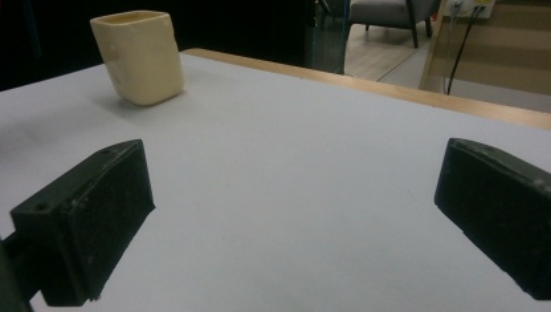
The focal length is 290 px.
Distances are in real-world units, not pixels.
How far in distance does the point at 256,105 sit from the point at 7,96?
1.379 ft

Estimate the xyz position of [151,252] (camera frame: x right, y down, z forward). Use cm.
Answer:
(-9.0, 7.0, 20.7)

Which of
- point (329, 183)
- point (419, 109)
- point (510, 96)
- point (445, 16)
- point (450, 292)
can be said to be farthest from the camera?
point (510, 96)

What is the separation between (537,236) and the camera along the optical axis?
6.3 centimetres

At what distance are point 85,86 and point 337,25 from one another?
1749 millimetres

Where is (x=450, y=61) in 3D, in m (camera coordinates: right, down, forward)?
(0.825, -0.442, 1.354)

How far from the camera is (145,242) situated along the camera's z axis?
214 millimetres

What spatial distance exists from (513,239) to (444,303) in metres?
0.125

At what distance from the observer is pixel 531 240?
0.064m

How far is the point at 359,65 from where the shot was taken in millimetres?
2705

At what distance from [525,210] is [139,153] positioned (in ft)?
0.321

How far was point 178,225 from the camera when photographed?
8.92 inches

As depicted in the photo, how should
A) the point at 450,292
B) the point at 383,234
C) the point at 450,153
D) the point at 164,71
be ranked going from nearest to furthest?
1. the point at 450,153
2. the point at 450,292
3. the point at 383,234
4. the point at 164,71

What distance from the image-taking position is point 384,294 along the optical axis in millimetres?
172

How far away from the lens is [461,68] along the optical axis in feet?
4.402

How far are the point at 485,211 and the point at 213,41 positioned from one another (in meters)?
1.495

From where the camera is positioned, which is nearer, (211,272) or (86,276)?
(86,276)

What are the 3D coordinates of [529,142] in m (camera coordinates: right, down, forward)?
(0.258, -0.013, 0.293)

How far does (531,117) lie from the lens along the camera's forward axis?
0.374 meters

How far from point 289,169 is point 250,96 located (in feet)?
0.609

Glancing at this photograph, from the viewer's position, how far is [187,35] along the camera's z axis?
1.232 meters

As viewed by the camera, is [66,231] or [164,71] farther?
[164,71]

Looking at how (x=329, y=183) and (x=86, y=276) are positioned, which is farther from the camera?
(x=329, y=183)
